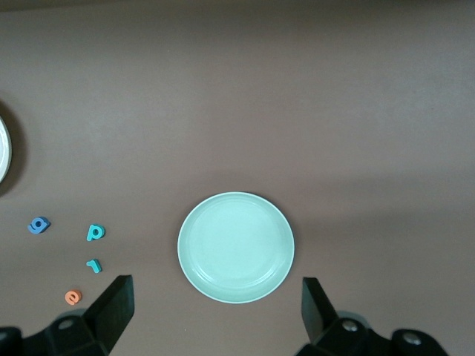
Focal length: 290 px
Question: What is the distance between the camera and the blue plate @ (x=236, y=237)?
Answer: About 50.7 cm.

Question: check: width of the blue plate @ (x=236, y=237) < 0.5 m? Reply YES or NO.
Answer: YES.

